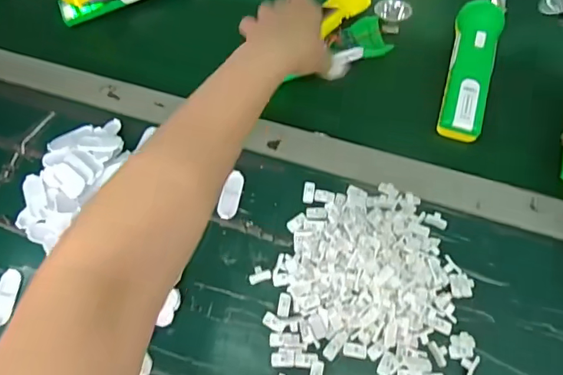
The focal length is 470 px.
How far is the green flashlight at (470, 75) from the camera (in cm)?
52.1
